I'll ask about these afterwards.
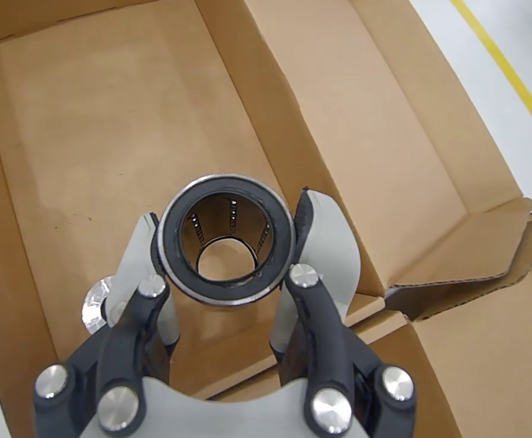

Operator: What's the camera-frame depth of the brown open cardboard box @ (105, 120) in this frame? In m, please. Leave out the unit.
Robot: 0.217
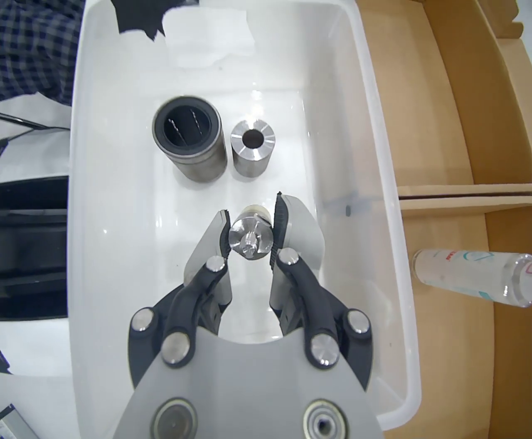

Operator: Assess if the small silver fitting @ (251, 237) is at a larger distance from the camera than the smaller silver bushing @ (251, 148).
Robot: no
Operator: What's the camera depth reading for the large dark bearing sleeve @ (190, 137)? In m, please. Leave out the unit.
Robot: 0.179
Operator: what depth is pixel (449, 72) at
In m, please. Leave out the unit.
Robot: 0.242
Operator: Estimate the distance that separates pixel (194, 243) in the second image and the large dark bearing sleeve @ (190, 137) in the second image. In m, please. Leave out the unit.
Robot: 0.102
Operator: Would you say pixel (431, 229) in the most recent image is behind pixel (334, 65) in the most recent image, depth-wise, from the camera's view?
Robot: yes
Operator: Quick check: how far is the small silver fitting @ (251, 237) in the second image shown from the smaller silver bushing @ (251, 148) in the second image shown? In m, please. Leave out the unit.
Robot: 0.096
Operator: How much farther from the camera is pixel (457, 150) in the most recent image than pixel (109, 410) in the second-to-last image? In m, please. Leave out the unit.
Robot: 0.179
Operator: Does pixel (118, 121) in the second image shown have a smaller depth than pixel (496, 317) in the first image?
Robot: yes
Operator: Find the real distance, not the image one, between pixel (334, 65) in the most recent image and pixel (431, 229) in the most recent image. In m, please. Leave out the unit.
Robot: 0.205
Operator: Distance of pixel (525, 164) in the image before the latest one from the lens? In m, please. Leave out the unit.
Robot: 1.176
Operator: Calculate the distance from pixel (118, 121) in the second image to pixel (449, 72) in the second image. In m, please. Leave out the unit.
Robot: 0.404
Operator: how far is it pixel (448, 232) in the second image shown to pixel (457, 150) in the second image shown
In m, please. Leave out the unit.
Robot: 0.107
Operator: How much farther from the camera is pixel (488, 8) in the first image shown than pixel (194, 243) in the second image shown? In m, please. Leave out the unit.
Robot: 1.153
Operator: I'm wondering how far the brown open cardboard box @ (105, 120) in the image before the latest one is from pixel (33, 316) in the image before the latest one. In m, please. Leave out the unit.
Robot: 0.155
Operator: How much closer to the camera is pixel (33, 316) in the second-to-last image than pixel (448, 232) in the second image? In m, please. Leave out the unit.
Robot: 0.047
